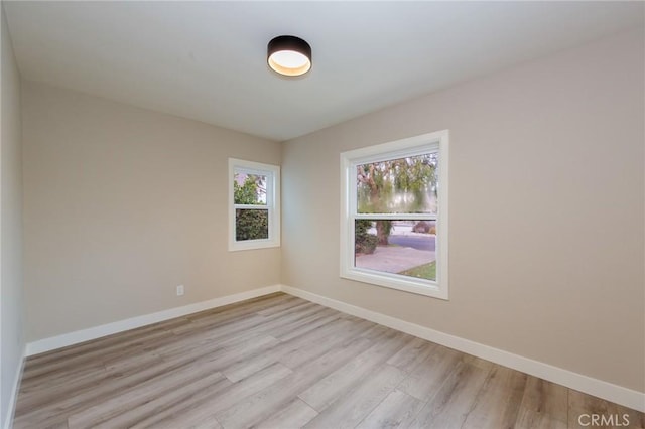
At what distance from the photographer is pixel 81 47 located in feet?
6.62

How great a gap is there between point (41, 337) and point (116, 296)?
616 millimetres

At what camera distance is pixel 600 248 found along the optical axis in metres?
1.89

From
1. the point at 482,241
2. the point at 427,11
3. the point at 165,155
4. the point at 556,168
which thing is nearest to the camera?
the point at 427,11

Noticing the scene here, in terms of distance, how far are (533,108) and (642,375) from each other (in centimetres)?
196

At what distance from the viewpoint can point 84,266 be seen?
274 centimetres

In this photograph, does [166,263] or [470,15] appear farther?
[166,263]

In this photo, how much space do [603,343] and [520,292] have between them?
0.54 m

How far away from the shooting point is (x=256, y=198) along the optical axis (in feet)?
14.1

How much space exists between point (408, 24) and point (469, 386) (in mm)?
2589

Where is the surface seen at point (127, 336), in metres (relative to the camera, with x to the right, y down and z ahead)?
(-2.02, 1.27, 2.81)

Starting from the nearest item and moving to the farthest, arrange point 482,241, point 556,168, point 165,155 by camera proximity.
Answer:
point 556,168
point 482,241
point 165,155

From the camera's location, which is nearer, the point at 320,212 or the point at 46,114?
the point at 46,114

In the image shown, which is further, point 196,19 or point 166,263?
point 166,263

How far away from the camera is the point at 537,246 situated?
2135 mm

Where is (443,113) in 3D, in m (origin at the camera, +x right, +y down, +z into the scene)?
(1.18, -0.98, 2.63)

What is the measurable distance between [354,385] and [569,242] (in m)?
1.92

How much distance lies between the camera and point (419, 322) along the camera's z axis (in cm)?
282

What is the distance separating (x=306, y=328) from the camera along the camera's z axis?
3021 millimetres

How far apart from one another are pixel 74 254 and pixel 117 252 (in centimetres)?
35

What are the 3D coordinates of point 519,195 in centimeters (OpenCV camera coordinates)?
(161, -15, 222)

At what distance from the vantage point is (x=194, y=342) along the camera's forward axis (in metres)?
2.69

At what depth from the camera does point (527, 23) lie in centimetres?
175
